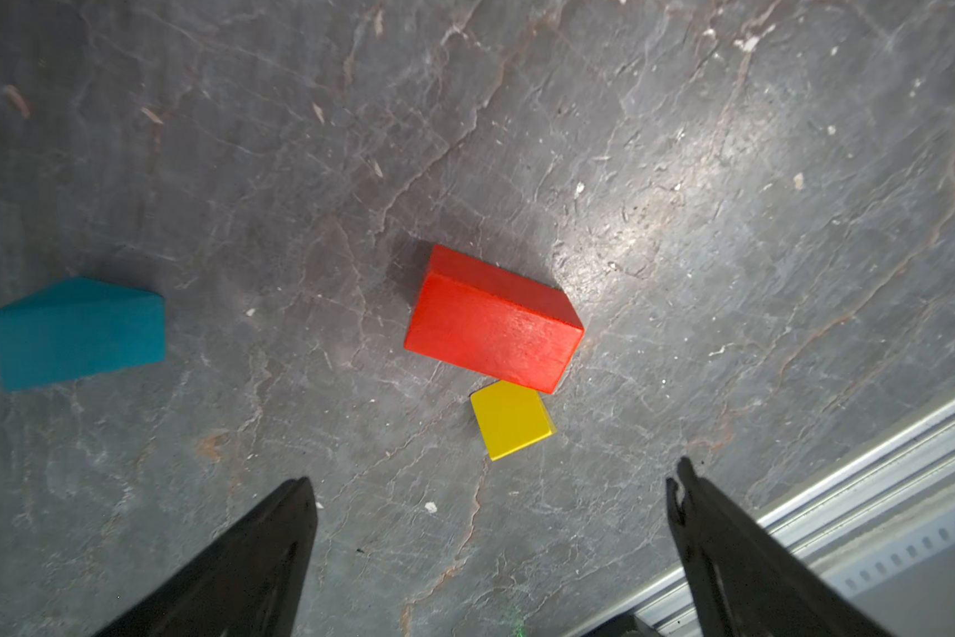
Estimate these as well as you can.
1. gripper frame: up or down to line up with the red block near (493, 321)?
Up.
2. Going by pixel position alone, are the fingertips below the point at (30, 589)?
No.
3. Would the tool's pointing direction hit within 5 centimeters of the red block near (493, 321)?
Yes.
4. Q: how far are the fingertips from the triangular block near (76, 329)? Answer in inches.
6.1 inches.
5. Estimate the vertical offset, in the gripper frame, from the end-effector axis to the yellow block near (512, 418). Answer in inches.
Down by 1.4 inches.
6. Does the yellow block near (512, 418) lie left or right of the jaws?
Right.
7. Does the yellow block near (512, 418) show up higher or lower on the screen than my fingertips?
Higher.
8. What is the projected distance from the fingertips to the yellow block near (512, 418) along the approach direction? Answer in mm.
65 millimeters.
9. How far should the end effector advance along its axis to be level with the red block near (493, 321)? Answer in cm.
5.1 centimeters.
